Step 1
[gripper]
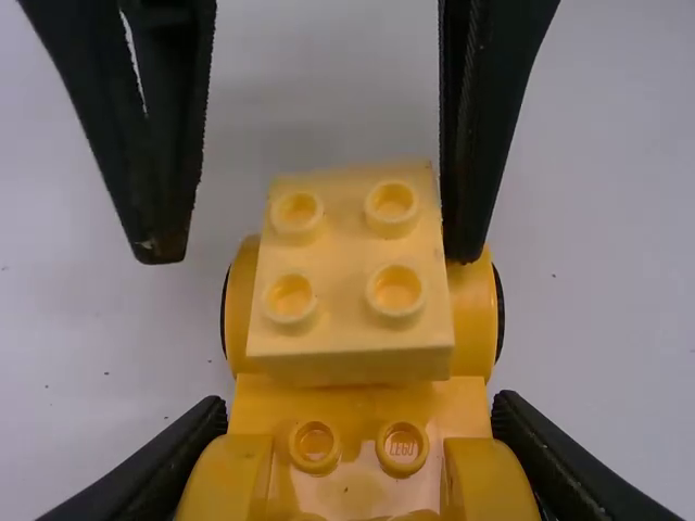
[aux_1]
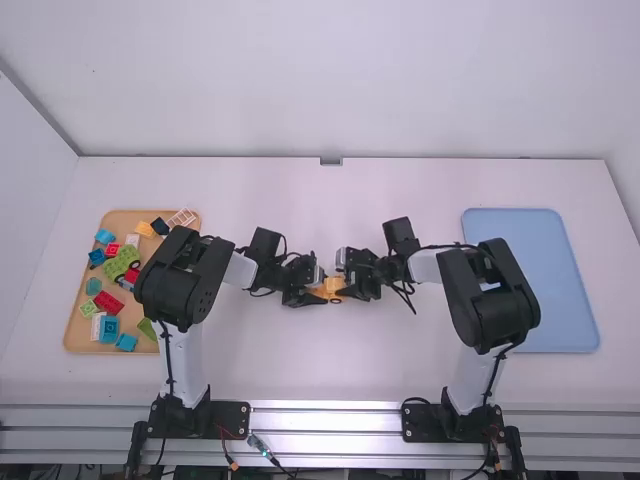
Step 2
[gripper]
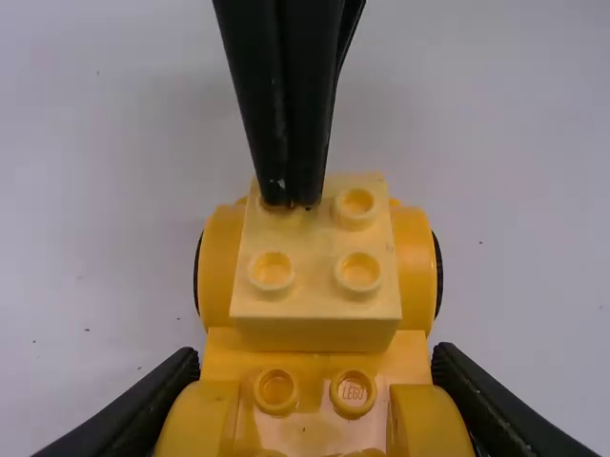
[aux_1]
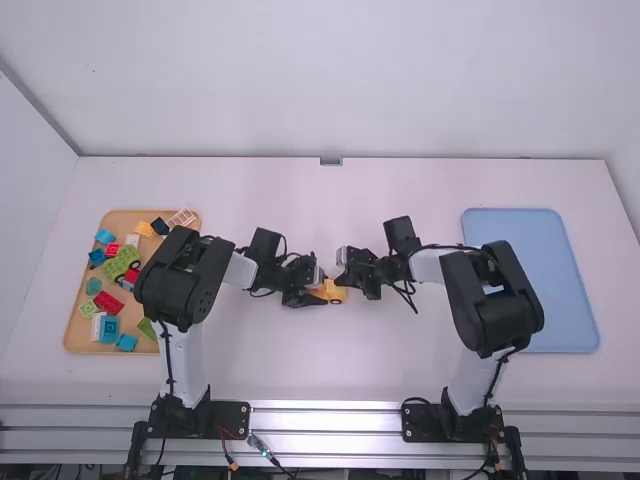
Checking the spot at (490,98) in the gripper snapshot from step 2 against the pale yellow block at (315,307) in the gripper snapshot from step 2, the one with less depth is the pale yellow block at (315,307) in the gripper snapshot from step 2.
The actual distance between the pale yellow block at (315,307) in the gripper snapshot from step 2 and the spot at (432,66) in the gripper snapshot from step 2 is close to 6.2 in.
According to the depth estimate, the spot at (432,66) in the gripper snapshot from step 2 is 7.1 in from the camera.
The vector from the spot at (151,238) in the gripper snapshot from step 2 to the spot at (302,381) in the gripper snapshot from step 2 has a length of 3.1 in.
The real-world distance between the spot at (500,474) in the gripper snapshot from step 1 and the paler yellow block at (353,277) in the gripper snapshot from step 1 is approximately 1.5 in.
